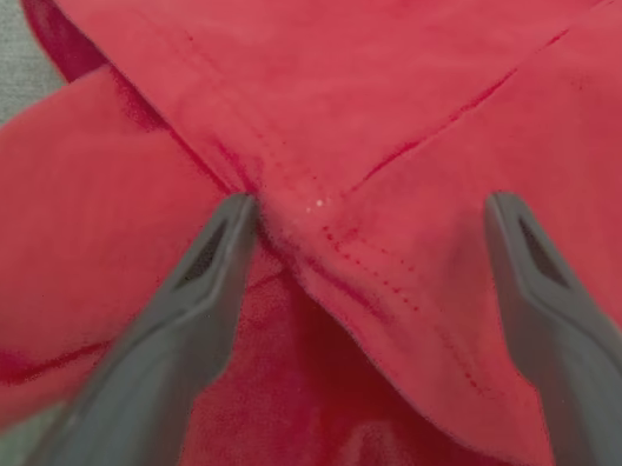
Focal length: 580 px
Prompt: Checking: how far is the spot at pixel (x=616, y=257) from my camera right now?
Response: around 13.0 cm

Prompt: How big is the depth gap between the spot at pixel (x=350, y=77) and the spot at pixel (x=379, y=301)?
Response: around 3.2 cm

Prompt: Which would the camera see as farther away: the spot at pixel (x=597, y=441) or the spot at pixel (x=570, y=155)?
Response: the spot at pixel (x=570, y=155)

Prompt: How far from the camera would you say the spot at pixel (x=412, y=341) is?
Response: around 10.4 cm

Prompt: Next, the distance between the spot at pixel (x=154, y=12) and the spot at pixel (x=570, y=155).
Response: around 10.6 cm

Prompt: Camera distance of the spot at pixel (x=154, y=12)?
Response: around 13.4 cm

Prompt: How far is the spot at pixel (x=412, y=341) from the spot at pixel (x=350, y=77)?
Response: around 6.7 cm

